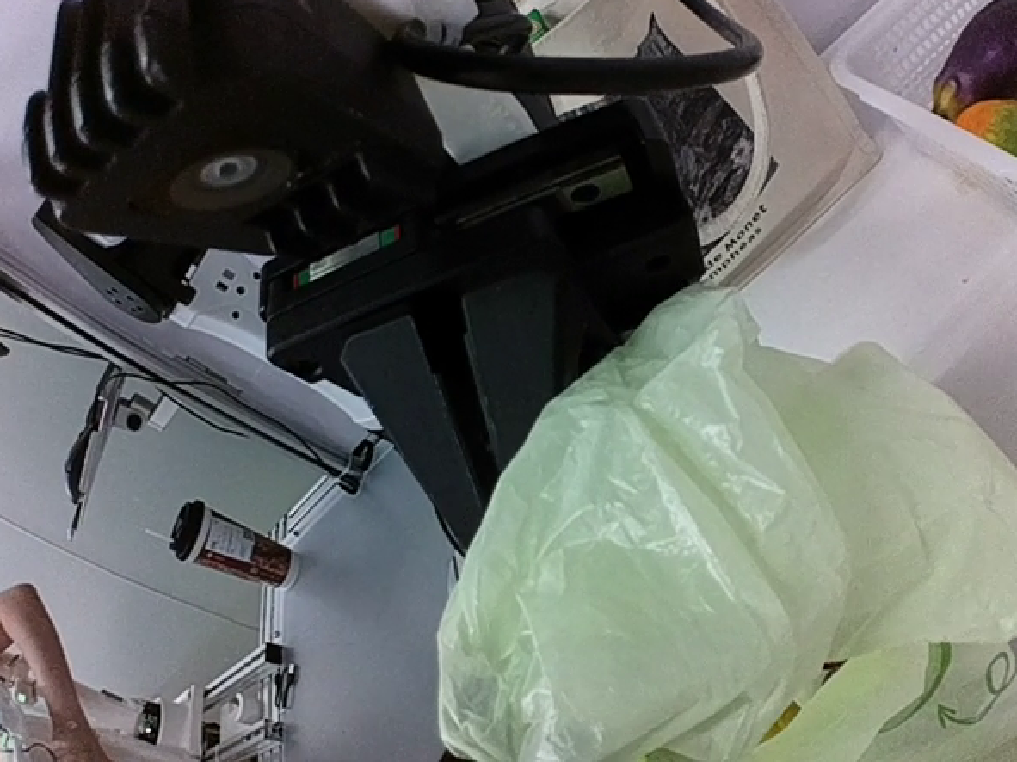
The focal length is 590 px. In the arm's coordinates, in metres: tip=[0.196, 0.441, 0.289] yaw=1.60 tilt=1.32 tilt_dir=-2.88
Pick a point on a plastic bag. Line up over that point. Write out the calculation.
Plastic bag: pixel (732, 516)
Where the gripper would land: (878, 704)
Gap right in the picture ≈ 0.041 m (measured in the arm's xy plane; from this camera angle, the point appears left of the landing spot)
Gap up in the picture ≈ 0.011 m
Picture right, in the arm's axes = (cos(yaw), sin(yaw)) = (cos(1.60), sin(1.60)) = (-0.029, 1.000)
Picture up, in the arm's axes = (-sin(yaw), cos(yaw)) = (-1.000, -0.029)
Move = gap right × picture right + gap up × picture up = 0.041 × (-0.029, 1.000) + 0.011 × (-1.000, -0.029) = (-0.012, 0.041) m
Goal = tip + move = (0.196, 0.441) + (-0.012, 0.041) = (0.184, 0.482) m
Distance to move = √((-0.012)² + 0.041²) = 0.043 m
Lined up to begin with (within 0.02 m)? 0.043 ≥ 0.02, so no
